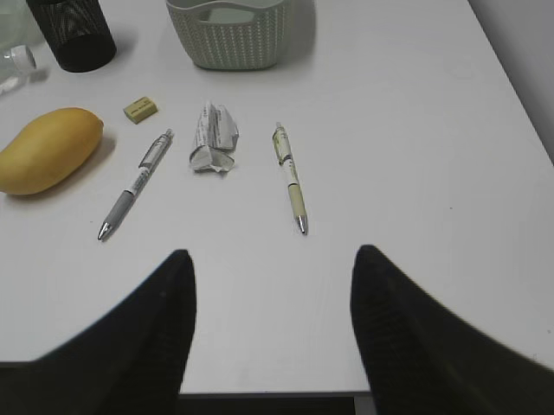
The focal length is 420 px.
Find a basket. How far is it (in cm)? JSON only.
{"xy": [239, 35], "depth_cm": 48.6}
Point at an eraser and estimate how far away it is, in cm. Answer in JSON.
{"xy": [143, 107], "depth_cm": 49.2}
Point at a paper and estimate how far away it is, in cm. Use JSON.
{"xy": [216, 137], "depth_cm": 44.2}
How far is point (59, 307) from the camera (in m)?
0.36
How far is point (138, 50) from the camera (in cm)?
57.6
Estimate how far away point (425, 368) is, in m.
0.07
